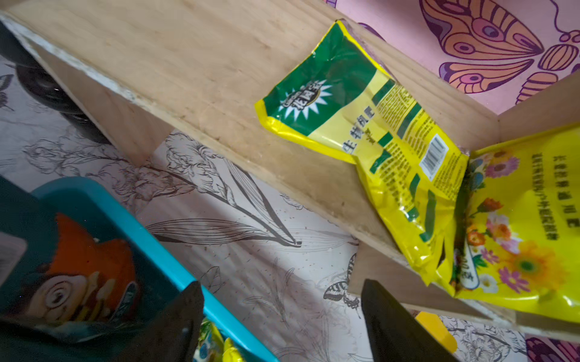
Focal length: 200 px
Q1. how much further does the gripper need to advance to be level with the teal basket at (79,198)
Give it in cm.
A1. Roughly 10 cm

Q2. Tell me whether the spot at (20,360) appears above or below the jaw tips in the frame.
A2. Below

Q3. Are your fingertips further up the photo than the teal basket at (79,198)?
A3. Nope

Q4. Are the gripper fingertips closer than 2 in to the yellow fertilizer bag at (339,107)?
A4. Nope

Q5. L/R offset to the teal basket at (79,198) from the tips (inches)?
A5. 8 in left

